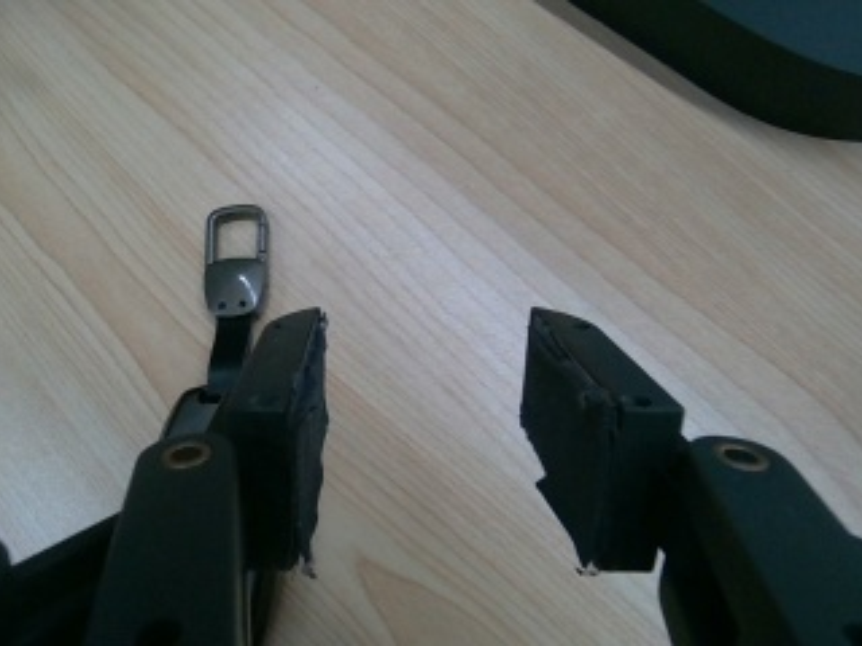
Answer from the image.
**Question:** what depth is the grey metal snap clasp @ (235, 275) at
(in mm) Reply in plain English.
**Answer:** The grey metal snap clasp @ (235, 275) has a depth from the camera of 193 mm.

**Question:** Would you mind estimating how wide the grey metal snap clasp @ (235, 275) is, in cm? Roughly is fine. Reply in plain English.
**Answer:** The breadth of the grey metal snap clasp @ (235, 275) is about 2 cm.

